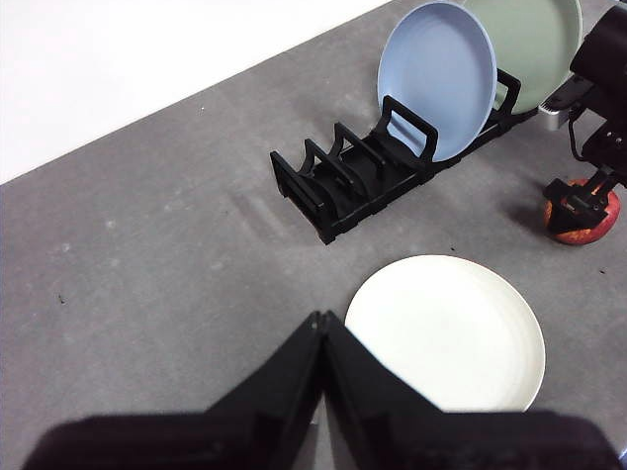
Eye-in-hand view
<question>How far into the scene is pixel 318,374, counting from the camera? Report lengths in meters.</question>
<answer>0.111 m</answer>
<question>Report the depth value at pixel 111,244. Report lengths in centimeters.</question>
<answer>63.1 cm</answer>
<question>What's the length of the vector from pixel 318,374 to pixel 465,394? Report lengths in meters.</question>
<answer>0.387 m</answer>
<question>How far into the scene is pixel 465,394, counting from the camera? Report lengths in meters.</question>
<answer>0.446 m</answer>
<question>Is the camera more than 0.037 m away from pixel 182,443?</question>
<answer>yes</answer>
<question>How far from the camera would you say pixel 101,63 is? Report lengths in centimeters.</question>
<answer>70.4 cm</answer>
